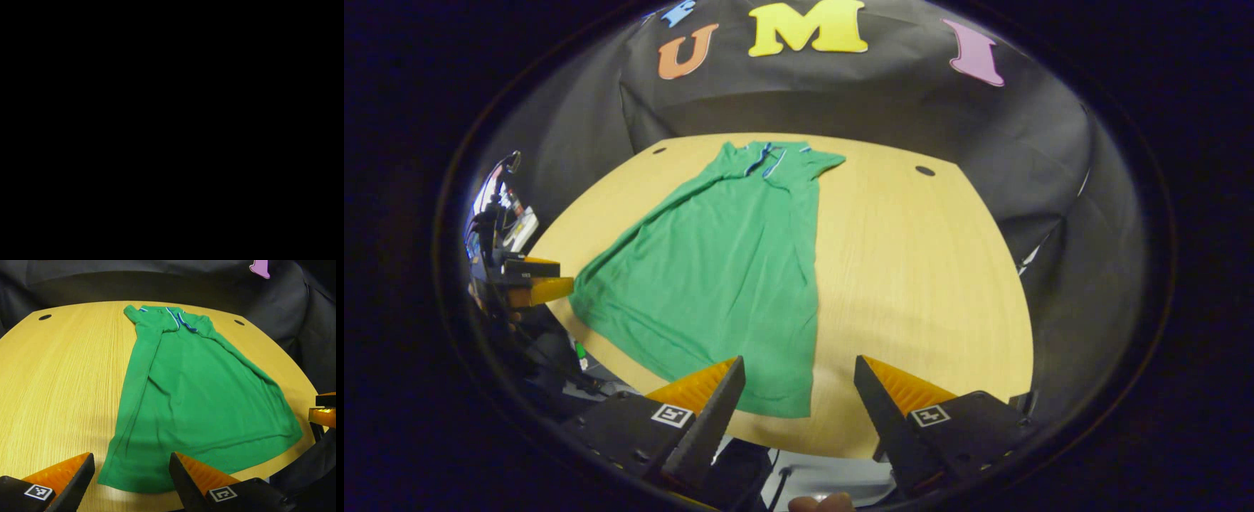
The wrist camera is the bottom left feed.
Point <150, 478> lies at roughly 127 mm from the camera.
The green shirt at <195, 400> appears at a camera distance of 210 mm.
The segment joining the green shirt at <195, 400> and the wooden counter at <38, 391> has a length of 242 mm.
